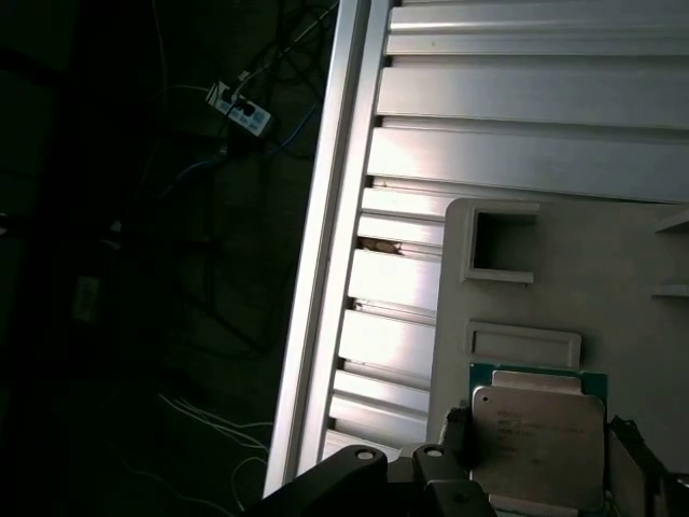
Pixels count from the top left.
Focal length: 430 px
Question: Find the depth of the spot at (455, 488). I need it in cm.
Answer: Approximately 11 cm.

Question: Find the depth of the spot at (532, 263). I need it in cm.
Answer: Approximately 19 cm.

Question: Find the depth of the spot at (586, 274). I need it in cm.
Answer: Approximately 18 cm.

